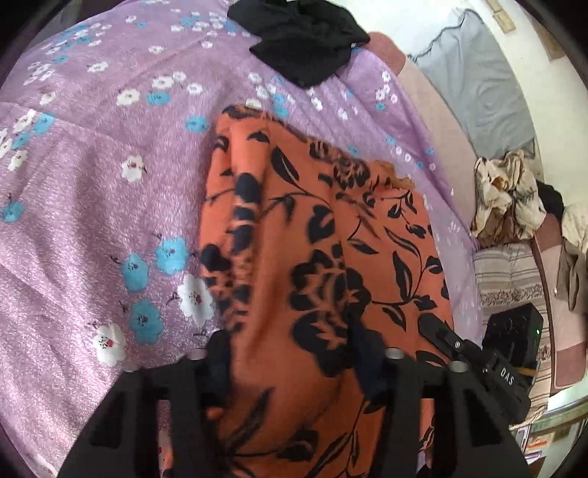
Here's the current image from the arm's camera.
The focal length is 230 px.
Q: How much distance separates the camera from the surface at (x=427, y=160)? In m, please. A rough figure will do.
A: Looks like 0.49 m.
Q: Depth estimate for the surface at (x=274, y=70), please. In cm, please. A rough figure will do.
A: That's 26 cm.
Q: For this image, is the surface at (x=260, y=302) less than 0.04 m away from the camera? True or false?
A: false
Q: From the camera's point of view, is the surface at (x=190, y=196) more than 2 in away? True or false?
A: true
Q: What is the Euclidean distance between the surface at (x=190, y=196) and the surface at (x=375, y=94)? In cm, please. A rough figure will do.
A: Just about 48 cm.
